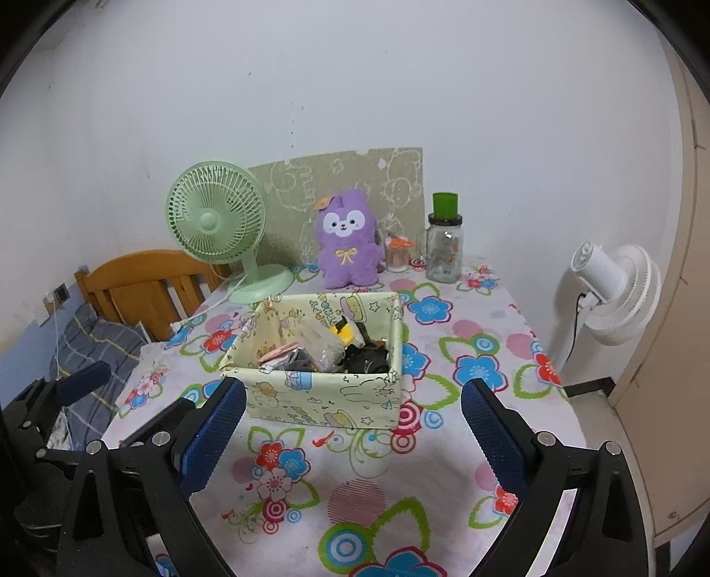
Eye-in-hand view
If the purple plush rabbit had been mistakenly moved to exactly where the green desk fan is, which way would it need to go back in the image, right or left?
Answer: right
Were the photo reflected across its vertical midline, where would the green desk fan end up, right or left?
Answer: right
